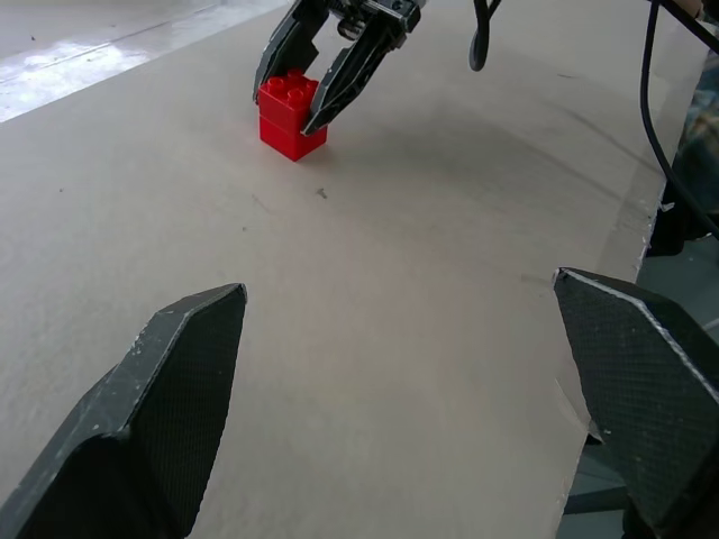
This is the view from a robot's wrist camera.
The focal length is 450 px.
depth to the surface at [439, 282]:
8.7 in
depth to the red cube at [290, 111]:
9.7 in
depth to the surface at [418, 512]:
6.0 in
depth to the surface at [21, 374]:
6.3 in
depth to the surface at [466, 352]:
7.8 in
depth to the surface at [331, 222]:
9.3 in
the surface at [21, 374] distance from the red cube at [290, 111]:
6.9 in
sensor-to-surface at [466, 212] distance:
10.1 in
